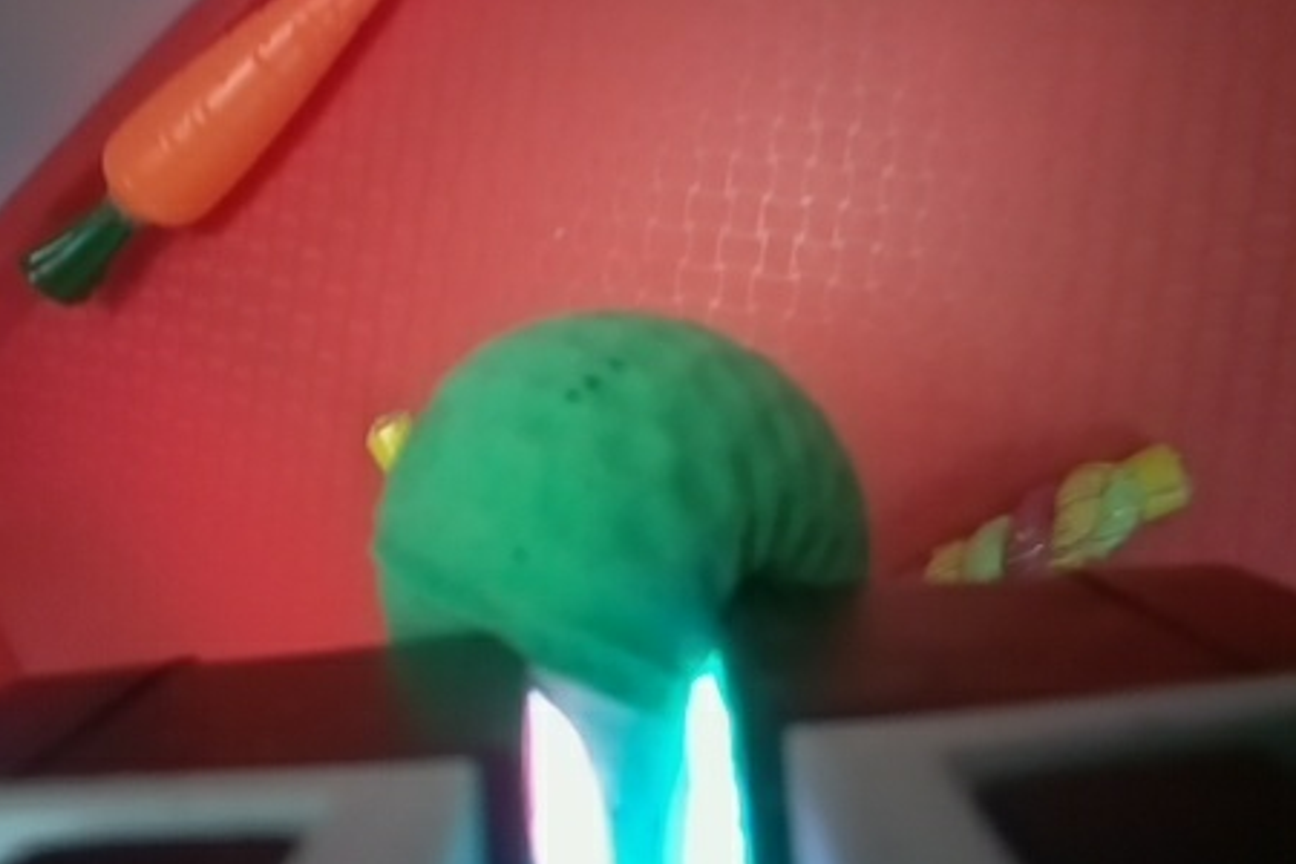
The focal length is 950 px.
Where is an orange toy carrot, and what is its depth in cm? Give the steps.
Pixel: (197, 136)
Edge pixels: (184, 71), (264, 150)
Span in the image = sqrt((264 - 184)**2 + (150 - 71)**2) = 112 px
True span ~ 2.9 cm
Distance = focal length * true span / span in the image = 950 * 2.9 / 112 = 24.6 cm
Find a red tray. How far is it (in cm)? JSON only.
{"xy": [1026, 50], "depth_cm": 21.1}
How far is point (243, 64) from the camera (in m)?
0.240
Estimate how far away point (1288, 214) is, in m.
0.198
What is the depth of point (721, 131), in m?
0.227
